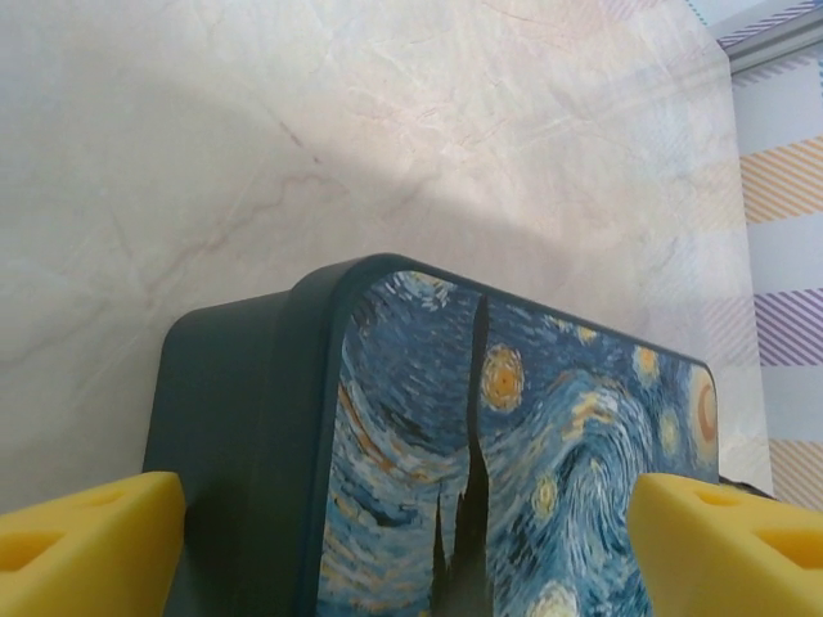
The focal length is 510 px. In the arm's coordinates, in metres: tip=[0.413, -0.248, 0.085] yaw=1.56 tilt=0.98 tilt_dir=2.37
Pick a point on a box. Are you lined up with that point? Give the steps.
Box: at (425, 424)
Where the gripper would land if it went straight down: (408, 501)
Gap right in the picture ≈ -0.005 m, after correcting for the viewing angle (in raw pixels, the point is right of the landing spot)
Gap up in the picture ≈ 0.014 m
Picture right, in the arm's axes = (cos(yaw), sin(yaw)) = (cos(1.56), sin(1.56)) = (0.011, 1.000)
Picture up, in the arm's axes = (-sin(yaw), cos(yaw)) = (-1.000, 0.011)
Move = gap right * picture right + gap up * picture up = -0.005 * (0.011, 1.000) + 0.014 * (-1.000, 0.011) = (-0.014, -0.005) m
New position = tip + move = (0.413, -0.248) + (-0.014, -0.005) = (0.399, -0.253) m
Length of the move = sqrt((-0.014)^2 + (-0.005)^2) = 0.015 m
Lined up (within 0.02 m)? 0.015 < 0.02, so yes
